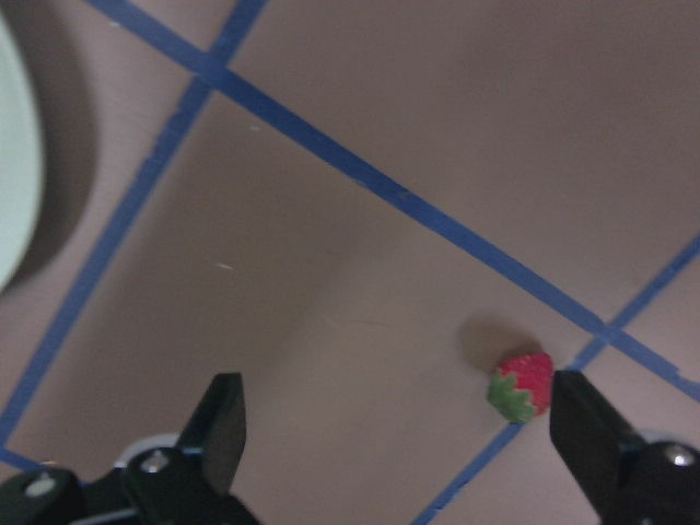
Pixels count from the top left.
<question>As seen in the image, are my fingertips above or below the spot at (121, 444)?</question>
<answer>above</answer>
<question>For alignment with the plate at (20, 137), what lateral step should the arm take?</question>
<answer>left 14.7 centimeters</answer>
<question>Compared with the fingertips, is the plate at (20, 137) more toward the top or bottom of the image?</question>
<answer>top</answer>
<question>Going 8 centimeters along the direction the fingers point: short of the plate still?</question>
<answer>no</answer>
